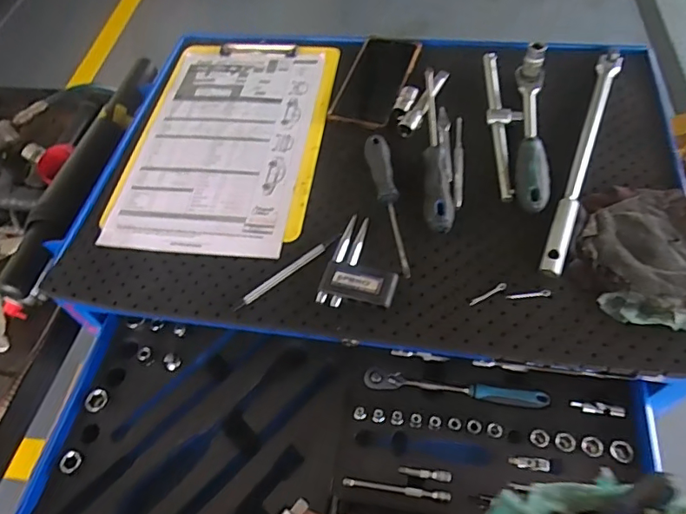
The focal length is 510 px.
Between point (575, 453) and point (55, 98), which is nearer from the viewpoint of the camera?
point (575, 453)

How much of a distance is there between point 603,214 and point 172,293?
0.461 m

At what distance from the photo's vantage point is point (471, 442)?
0.506m

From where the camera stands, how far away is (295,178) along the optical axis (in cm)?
60.9

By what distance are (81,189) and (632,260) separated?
645 mm

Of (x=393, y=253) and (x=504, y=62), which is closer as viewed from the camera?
(x=393, y=253)

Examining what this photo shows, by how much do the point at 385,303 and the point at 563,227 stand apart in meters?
0.202

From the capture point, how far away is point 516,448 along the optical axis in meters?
0.502

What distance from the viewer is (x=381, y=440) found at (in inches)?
20.77

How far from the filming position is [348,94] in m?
0.681

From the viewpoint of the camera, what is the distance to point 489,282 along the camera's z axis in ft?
1.689

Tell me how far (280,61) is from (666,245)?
0.535m

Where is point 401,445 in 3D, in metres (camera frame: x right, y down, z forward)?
(0.060, 0.193, 0.524)

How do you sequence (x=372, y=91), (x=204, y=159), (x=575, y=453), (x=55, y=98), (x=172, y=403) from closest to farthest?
(x=575, y=453), (x=172, y=403), (x=204, y=159), (x=372, y=91), (x=55, y=98)

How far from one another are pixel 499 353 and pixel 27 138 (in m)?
0.835

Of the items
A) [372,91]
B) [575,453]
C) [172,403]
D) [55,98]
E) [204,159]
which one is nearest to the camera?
[575,453]

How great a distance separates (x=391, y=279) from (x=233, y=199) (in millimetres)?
214

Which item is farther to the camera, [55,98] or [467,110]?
[55,98]

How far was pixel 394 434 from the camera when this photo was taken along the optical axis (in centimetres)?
52.6

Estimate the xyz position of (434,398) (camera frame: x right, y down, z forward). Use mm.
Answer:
(95, 147, 531)

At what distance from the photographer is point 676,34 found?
2106 millimetres

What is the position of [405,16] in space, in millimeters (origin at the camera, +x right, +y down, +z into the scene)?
(277, -1074, 2285)

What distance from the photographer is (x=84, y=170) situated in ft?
2.202
